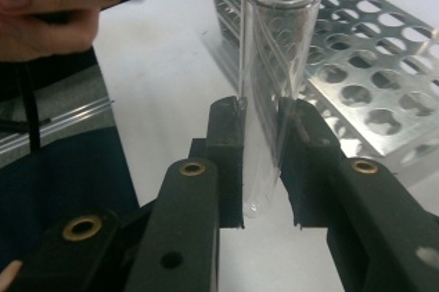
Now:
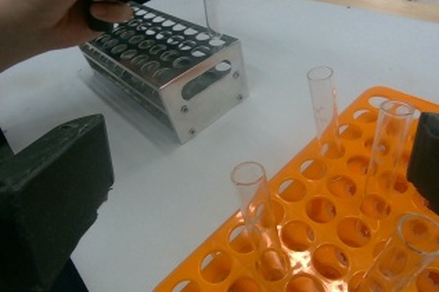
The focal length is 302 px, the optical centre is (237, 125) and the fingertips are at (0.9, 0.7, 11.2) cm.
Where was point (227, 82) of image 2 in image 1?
out of view
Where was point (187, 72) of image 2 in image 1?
[430, 131]
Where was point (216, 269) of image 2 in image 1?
out of view
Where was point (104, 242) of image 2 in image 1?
out of view
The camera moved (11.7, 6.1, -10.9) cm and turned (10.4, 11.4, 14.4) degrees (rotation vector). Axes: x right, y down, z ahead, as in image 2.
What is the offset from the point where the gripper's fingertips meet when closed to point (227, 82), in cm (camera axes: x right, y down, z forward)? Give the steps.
Match in image 1: out of view, so can't triangulate
Estimated depth: about 32.3 cm
Right of the camera = (x - centre x) * depth / focal length = (227 - 237) * 32.3 / 302 = -1.1 cm
Down from the camera = (y - centre y) * depth / focal length = (82 - 125) * 32.3 / 302 = -4.6 cm
From the fingertips = (right, down, depth) - fingertips = (-1.1, -4.6, 32.3) - (0.9, 0.7, 11.2) = (-2.0, -5.3, 21.1) cm
Between the fingers? no
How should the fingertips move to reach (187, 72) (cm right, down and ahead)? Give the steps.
Match in image 1: (430, 131)
Lens distortion: small
With the camera's turn undone = (430, 131) rotated by (-10.4, -11.4, -14.4) degrees = (358, 146)
Shift in x = 358 - 187 = 171 px
Pixels from centre = 358 - 237 = 121 px
Depth = (focal length * move right - pixels from centre * move ahead) / shift = (302 * 11.7 - 121 * (-10.9)) / 171 = (3533.4 - (-1318.9)) / 171 = 4852.3 / 171 = 28.4 cm
Right of the camera = (x - centre x) * depth / focal length = (187 - 237) * 28.4 / 302 = -4.7 cm
Down from the camera = (y - centre y) * depth / focal length = (72 - 125) * 28.4 / 302 = -5.0 cm
From the fingertips = (right, down, depth) - fingertips = (-4.7, -5.0, 28.4) - (0.9, 0.7, 11.2) = (-5.6, -5.7, 17.2) cm
Between the fingers? no
